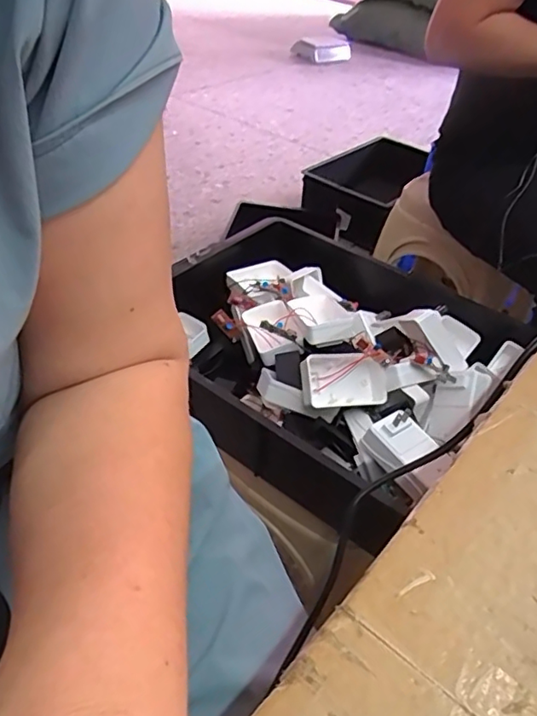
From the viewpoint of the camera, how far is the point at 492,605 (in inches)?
7.91

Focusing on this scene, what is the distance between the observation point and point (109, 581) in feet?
0.544

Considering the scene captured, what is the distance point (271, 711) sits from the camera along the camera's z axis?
173mm

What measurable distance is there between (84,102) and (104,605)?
153 millimetres

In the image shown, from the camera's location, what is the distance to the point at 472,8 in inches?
30.79

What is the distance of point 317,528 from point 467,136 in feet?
2.253

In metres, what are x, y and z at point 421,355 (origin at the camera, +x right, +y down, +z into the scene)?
(0.178, -0.003, 0.660)

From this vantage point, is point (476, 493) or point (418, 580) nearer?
point (418, 580)

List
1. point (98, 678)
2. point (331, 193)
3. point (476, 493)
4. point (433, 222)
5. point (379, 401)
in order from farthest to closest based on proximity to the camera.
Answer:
point (331, 193) > point (433, 222) > point (379, 401) > point (476, 493) > point (98, 678)

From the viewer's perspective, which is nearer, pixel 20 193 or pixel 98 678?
pixel 98 678

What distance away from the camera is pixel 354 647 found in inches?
7.39

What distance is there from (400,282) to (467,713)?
2.243 feet

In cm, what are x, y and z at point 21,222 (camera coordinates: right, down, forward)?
(-7.7, -4.2, 17.8)

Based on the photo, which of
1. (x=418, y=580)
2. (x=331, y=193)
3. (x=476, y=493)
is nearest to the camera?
(x=418, y=580)

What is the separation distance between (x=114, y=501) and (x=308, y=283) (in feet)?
1.977

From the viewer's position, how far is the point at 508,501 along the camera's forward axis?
23.7 centimetres

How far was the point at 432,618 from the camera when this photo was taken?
196mm

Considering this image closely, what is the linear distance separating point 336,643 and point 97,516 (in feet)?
0.295

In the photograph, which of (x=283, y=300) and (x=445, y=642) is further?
(x=283, y=300)

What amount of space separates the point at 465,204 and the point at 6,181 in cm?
91.0

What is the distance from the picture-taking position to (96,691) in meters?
0.138

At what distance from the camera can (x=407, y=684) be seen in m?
0.181

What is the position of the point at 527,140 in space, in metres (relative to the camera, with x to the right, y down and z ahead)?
(0.383, -0.323, 0.840)
